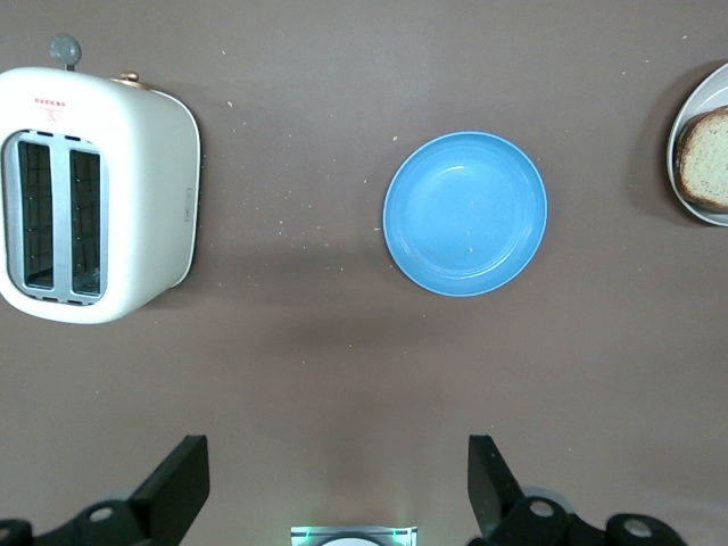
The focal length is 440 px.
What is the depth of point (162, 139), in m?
0.42
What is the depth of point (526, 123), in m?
0.53
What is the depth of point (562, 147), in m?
0.53
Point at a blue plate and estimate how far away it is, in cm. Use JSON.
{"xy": [463, 213], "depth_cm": 54.6}
